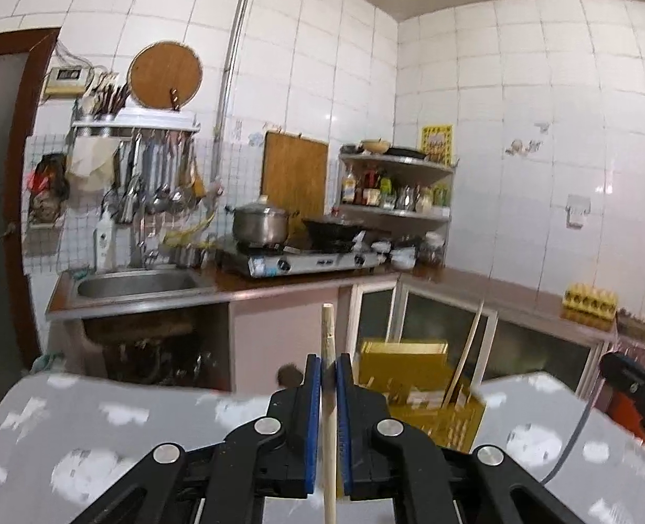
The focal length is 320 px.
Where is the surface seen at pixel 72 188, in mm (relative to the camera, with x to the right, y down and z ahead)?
(-1080, -340, 1068)

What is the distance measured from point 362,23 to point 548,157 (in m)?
1.59

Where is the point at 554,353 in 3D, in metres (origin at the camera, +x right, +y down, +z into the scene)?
(0.983, 0.368, 1.074)

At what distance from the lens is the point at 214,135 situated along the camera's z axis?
147.5cm

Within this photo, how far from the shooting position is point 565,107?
1.33 meters

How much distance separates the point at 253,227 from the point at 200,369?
2.179ft

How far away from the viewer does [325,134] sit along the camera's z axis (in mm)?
1924

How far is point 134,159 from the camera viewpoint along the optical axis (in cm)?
118.9

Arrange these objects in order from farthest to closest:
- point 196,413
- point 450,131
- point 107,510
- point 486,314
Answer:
point 450,131
point 486,314
point 196,413
point 107,510

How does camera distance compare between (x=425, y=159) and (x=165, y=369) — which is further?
(x=425, y=159)

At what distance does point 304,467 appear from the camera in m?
0.06

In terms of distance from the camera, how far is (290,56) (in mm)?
1645

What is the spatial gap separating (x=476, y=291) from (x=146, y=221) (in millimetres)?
1536

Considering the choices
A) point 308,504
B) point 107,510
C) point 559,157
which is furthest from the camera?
point 559,157

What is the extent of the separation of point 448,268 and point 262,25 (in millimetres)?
1878

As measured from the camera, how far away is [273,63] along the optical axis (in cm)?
158.6

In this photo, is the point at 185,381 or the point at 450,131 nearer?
the point at 185,381

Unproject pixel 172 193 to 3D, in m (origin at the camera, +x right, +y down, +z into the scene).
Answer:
(-0.674, -0.316, 1.335)

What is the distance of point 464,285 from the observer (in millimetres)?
1505

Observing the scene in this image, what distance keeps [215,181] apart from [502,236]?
64.80 inches

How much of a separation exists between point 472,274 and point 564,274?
0.58m

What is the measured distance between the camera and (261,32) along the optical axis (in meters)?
1.49

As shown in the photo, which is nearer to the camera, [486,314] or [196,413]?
[196,413]
